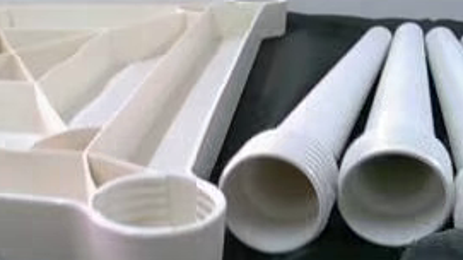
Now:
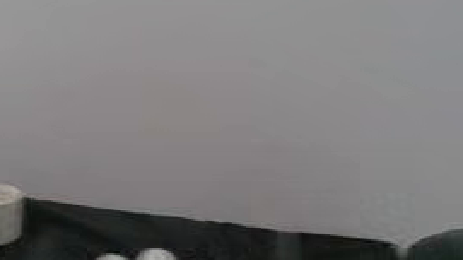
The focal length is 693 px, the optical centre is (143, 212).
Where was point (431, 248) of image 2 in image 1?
on the gripper
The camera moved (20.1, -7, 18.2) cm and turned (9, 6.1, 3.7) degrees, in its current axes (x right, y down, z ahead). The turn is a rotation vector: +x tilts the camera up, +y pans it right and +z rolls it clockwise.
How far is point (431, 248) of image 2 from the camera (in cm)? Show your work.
Match in image 1: it moves with the camera, so can't triangulate
Estimated depth ≈ 9.6 cm
